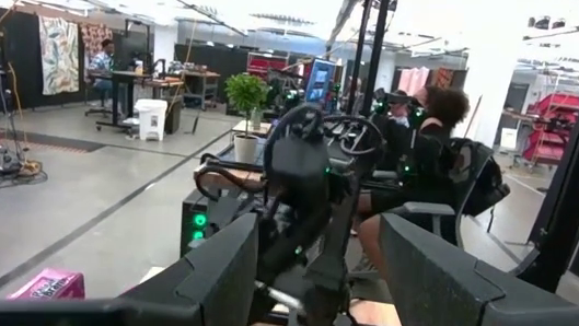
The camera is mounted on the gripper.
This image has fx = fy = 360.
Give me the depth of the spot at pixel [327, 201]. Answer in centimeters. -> About 38 centimeters.
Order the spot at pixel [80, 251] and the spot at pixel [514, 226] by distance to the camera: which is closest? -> The spot at pixel [80, 251], it seems.
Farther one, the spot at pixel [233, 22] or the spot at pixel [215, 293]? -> I'd go with the spot at pixel [233, 22].
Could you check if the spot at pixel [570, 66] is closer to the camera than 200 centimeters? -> No
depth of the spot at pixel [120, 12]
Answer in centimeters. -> The camera is 518 centimeters from the spot at pixel [120, 12].
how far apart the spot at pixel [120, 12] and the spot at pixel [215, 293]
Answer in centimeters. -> Best guess: 609 centimeters.
